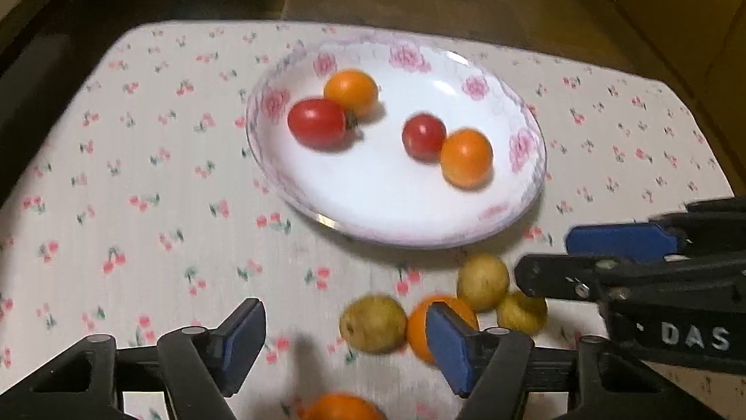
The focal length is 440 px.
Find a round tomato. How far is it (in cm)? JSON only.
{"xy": [422, 134], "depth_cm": 25.9}
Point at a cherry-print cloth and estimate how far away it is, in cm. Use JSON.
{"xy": [140, 224], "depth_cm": 23.3}
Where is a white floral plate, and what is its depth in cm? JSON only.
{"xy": [370, 192], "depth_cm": 25.6}
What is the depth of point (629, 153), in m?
0.31
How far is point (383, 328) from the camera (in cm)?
18.7
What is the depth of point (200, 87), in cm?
31.3
